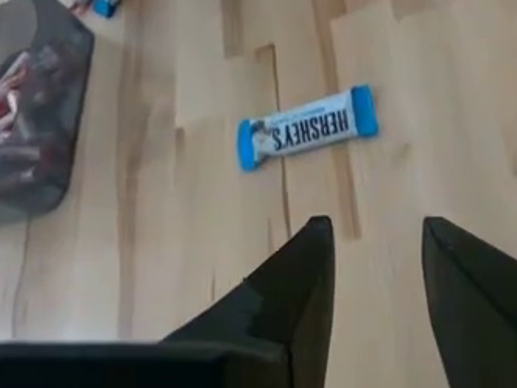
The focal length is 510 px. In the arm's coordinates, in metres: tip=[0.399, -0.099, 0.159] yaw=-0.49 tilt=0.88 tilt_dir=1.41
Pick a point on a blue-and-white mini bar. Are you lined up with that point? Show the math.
Blue-and-white mini bar: pixel (309, 125)
Spot straight below the gripper: (479, 328)
Error right in the image ≈ -0.086 m
Error up in the image ≈ 0.122 m
Image right, in the arm's axes = (cos(yaw), sin(yaw)) = (cos(-0.49), sin(-0.49)) = (0.882, -0.471)
Image up, in the arm's axes = (-sin(yaw), cos(yaw)) = (0.471, 0.882)
Move = error right × image right + error up × image up = -0.086 × (0.882, -0.471) + 0.122 × (0.471, 0.882) = (-0.018, 0.148) m
Goal = tip + move = (0.399, -0.099) + (-0.018, 0.148) = (0.381, 0.049) m
Distance to move = √((-0.018)² + 0.148²) = 0.149 m
Lined up (within 0.02 m)? 0.149 ≥ 0.02, so no
